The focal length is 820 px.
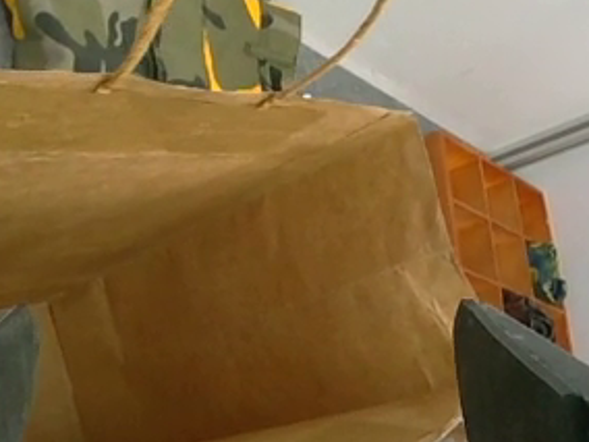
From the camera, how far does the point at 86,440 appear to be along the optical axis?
1.761 feet

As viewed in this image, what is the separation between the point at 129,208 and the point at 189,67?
0.33 metres

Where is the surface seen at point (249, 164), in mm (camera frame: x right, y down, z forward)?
(-21, -25, 368)

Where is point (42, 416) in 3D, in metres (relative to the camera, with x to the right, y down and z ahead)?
(-0.165, 0.127, 0.521)

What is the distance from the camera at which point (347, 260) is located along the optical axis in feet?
1.26

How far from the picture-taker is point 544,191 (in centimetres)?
114.7

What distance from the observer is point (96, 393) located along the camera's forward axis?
1.740 feet

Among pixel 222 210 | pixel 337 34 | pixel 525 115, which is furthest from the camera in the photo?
pixel 525 115

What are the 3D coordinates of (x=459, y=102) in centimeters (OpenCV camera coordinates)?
(20.9, -15.1, 105.2)

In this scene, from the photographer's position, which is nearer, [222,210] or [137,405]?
[222,210]

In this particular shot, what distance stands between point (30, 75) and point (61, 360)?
0.36 metres

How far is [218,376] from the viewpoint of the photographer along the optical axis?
450 millimetres

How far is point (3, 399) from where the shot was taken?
0.414 feet

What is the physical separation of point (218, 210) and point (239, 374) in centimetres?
8.9

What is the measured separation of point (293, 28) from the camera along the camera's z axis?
30.54 inches

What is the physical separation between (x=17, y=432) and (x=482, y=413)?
7.6 cm

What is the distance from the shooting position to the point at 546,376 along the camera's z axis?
0.11 m

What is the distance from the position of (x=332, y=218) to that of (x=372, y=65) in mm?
604

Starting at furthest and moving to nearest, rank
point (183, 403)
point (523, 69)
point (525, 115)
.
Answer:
point (525, 115)
point (523, 69)
point (183, 403)

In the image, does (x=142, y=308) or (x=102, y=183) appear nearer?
(x=102, y=183)

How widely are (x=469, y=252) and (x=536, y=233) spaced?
0.17 metres

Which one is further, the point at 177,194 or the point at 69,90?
the point at 177,194

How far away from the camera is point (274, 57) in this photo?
2.489ft
